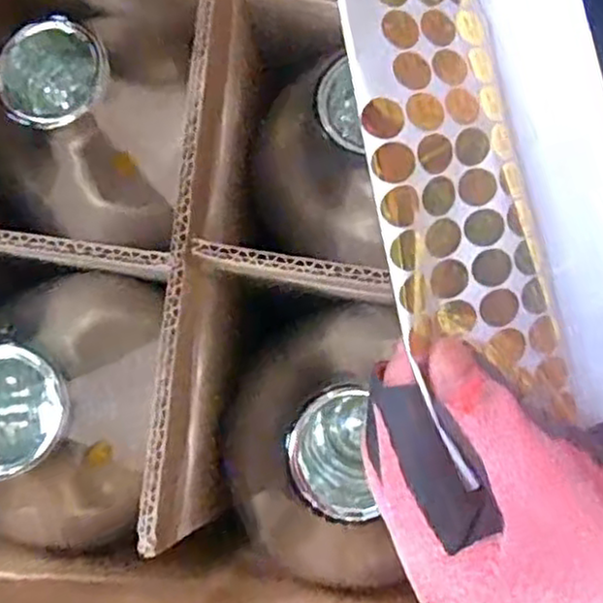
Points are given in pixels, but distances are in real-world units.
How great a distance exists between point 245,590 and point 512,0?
0.908 ft

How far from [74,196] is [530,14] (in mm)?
246

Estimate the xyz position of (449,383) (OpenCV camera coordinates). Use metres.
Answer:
(0.044, 0.023, 0.209)

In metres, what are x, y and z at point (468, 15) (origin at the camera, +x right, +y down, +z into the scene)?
(0.055, -0.094, 0.223)

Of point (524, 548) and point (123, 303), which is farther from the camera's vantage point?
point (123, 303)

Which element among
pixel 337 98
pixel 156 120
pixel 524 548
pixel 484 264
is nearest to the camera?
pixel 524 548

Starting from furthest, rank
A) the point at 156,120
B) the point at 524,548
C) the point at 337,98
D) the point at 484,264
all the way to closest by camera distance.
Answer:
the point at 156,120, the point at 337,98, the point at 484,264, the point at 524,548

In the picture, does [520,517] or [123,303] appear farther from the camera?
[123,303]

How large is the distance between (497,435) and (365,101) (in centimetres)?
10.3

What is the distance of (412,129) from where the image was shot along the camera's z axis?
203 millimetres

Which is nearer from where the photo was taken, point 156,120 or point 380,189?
point 380,189

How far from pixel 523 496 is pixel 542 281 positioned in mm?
70

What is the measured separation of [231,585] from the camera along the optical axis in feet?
1.142

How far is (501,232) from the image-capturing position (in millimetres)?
223

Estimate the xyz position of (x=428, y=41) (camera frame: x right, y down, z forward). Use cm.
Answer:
(4.0, -8.1, 21.0)

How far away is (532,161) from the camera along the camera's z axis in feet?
0.792

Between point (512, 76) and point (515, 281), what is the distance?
74 mm

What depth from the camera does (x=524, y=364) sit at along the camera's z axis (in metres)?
0.229

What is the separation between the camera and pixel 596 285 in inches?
9.52

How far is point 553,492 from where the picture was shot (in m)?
0.198

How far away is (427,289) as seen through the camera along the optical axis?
21.5 cm

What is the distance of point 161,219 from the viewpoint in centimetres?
37.9

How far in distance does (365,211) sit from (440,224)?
113mm
